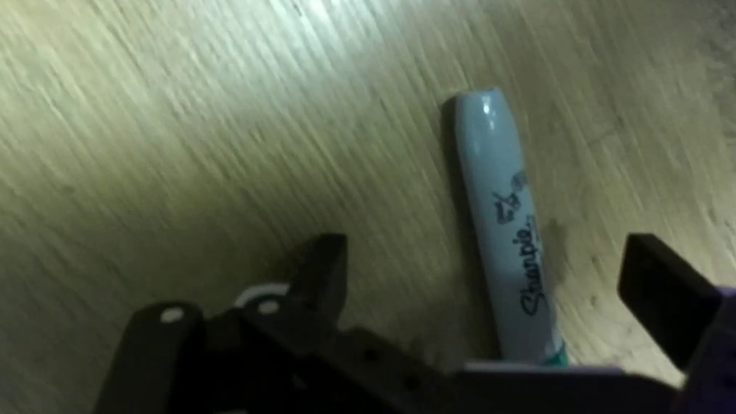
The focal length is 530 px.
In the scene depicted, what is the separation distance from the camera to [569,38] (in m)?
0.168

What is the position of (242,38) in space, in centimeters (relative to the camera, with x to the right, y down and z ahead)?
(-3.3, -4.4, 13.9)

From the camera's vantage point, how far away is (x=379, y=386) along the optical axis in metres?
0.083

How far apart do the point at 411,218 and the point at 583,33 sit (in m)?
0.082

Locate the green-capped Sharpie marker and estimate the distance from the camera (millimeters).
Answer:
(506, 228), 157 millimeters

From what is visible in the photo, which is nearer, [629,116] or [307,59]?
[307,59]

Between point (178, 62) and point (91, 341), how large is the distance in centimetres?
7.6

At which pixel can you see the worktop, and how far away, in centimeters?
[192, 134], 13.9 centimeters

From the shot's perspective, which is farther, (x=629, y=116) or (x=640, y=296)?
(x=629, y=116)

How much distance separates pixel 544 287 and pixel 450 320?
3.1 centimetres

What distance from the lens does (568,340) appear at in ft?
0.614

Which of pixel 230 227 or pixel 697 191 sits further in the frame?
pixel 697 191

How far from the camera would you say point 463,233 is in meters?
0.168

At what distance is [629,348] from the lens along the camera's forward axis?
19.6cm

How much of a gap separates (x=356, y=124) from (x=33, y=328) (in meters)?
0.099

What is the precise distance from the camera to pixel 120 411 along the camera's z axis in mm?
83

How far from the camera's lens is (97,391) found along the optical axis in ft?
0.466

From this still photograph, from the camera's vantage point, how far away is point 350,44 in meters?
0.148

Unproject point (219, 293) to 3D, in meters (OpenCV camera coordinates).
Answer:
(-0.041, 0.024, 0.148)
